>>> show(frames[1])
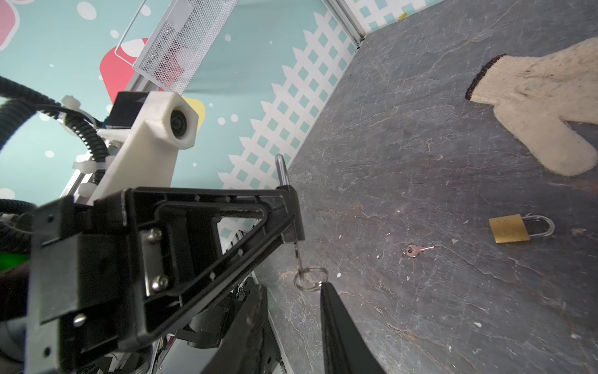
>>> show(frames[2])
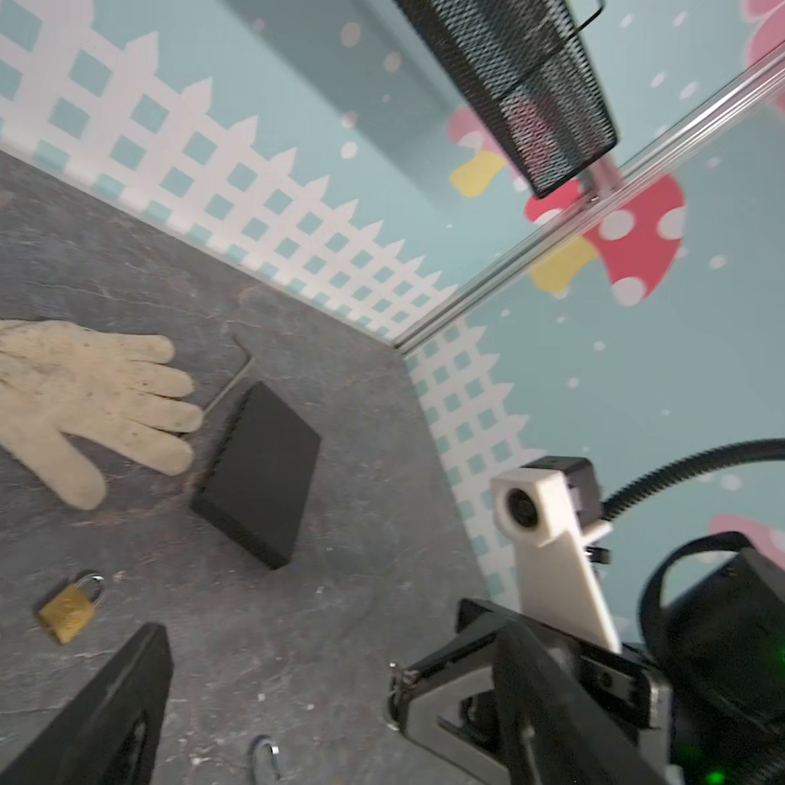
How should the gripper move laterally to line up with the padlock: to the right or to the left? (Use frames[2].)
left
